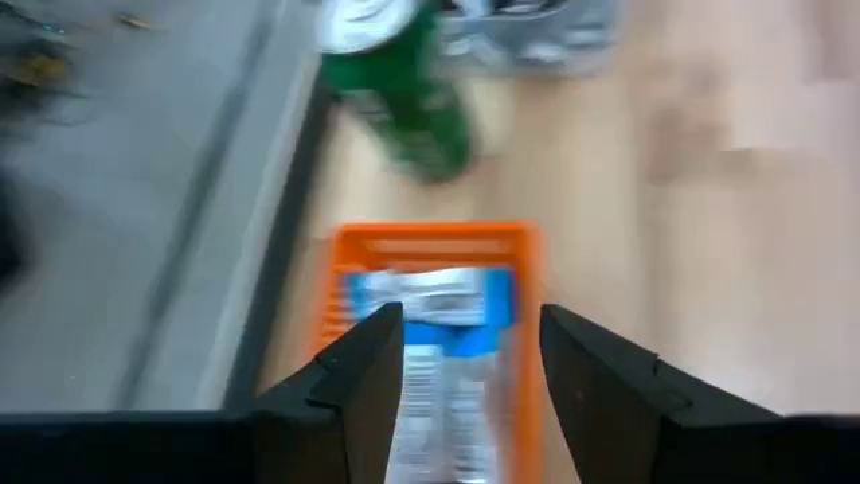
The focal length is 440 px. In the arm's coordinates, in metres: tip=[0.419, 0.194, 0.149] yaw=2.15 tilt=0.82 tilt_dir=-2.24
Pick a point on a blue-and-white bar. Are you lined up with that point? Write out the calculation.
Blue-and-white bar: pixel (433, 330)
Where the gripper would land if lowered straight down: (530, 374)
Error right in the picture ≈ -0.050 m
Error up in the picture ≈ 0.026 m
Picture right, in the arm's axes = (cos(yaw), sin(yaw)) = (cos(2.15), sin(2.15)) = (-0.547, 0.837)
Picture up, in the arm's axes = (-sin(yaw), cos(yaw)) = (-0.837, -0.547)
Move = error right * picture right + error up * picture up = -0.050 * (-0.547, 0.837) + 0.026 * (-0.837, -0.547) = (0.006, -0.056) m
Goal = tip + move = (0.419, 0.194) + (0.006, -0.056) = (0.425, 0.138) m
Length of the move = sqrt(0.006^2 + (-0.056)^2) = 0.056 m
Lined up (within 0.02 m)? 0.056 >= 0.02, so no
